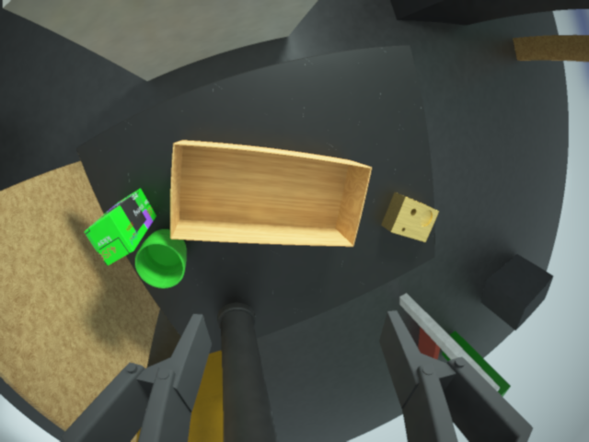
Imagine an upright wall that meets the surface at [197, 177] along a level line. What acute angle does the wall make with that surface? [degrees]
90 deg.
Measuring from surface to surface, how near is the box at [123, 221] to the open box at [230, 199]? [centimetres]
5 cm.
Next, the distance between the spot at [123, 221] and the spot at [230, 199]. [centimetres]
20 cm.
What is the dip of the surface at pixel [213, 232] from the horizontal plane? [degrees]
90 deg.
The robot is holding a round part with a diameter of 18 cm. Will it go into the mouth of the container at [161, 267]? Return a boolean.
False
